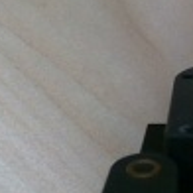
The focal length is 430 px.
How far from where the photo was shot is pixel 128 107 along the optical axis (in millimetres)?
116

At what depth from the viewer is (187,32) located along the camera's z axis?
117 mm

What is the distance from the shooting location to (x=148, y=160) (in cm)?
7.1

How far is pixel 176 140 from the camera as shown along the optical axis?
0.071 m

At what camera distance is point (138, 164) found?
0.232 feet

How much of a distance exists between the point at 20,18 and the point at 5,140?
3.4 cm

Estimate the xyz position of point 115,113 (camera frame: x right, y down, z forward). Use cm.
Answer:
(0.5, 0.4, 11.7)

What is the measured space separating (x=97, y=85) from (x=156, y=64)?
0.056 ft

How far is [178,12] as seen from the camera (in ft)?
0.390

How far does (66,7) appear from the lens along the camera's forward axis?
0.409ft

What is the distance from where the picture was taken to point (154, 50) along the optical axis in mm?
118

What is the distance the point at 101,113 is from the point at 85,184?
0.73 inches

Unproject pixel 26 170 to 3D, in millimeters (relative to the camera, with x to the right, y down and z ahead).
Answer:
(-17, 19, 118)

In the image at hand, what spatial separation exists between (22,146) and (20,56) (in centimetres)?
2.4

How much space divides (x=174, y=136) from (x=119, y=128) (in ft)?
0.149

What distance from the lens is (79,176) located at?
0.115 m

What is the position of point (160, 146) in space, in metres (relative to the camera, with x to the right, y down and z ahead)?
(0.012, 0.009, 0.079)
